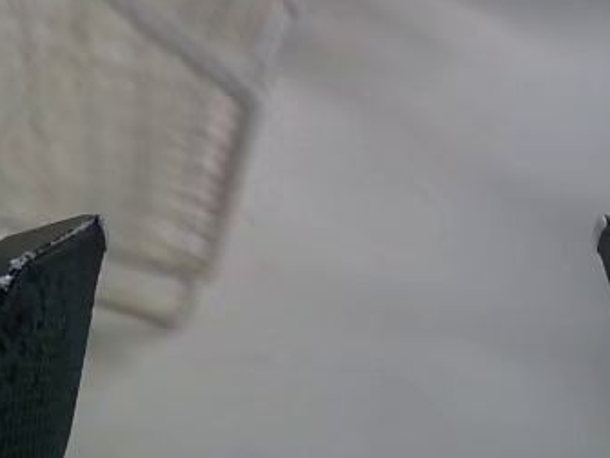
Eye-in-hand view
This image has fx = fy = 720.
> From the viewpoint of this shot, is the spot at column 11, row 449 under 5 centimetres away?
no
> How far off is the spot at column 532, row 69 from whoever took this picture, in cm?
Roughly 28.5 centimetres.
> Is the spot at column 273, row 302 nearer the camera than the spot at column 391, row 129, or is it the reverse?
The nearer one is the spot at column 273, row 302.
